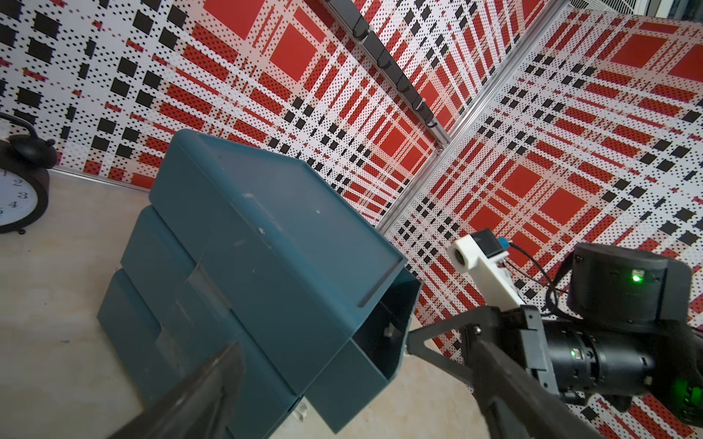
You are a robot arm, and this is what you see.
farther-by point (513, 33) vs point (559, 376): 54 cm.
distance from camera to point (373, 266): 24 cm.
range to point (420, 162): 87 cm.
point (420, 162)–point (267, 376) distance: 81 cm.
